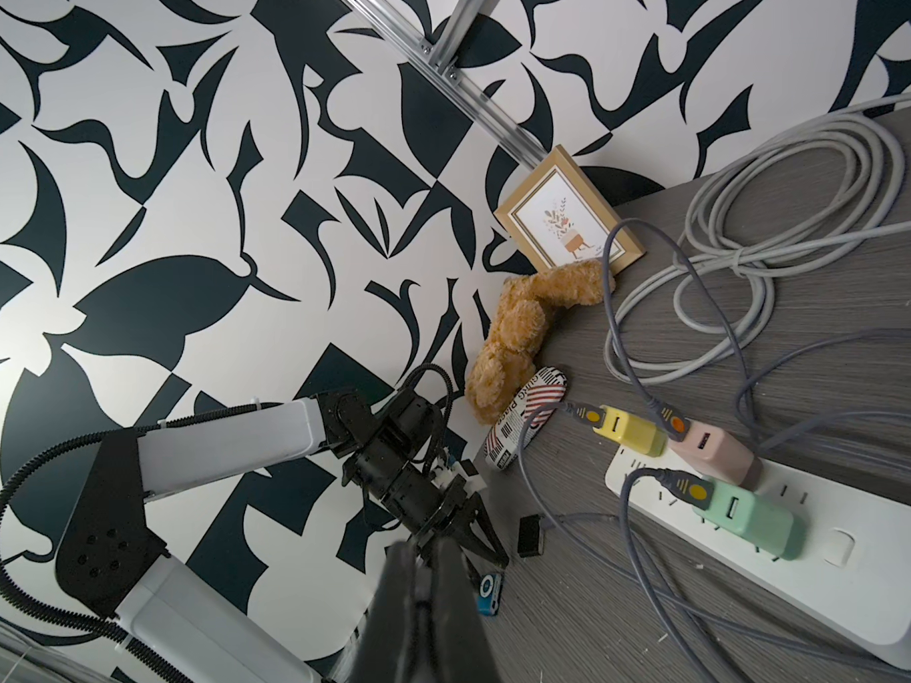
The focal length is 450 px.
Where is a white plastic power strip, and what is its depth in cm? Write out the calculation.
Position in the image: (867, 575)
Edges: (778, 595), (845, 485)
Size in the image = √((845 − 778)² + (595 − 485)²) = 129 px
True size ≈ 7.5 cm
Distance from the camera = focal length × true size ÷ size in the image = 450 × 7.5 ÷ 129 = 26.2 cm
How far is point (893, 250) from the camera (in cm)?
35.9
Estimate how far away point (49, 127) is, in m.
0.629
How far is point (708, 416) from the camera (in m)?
0.413
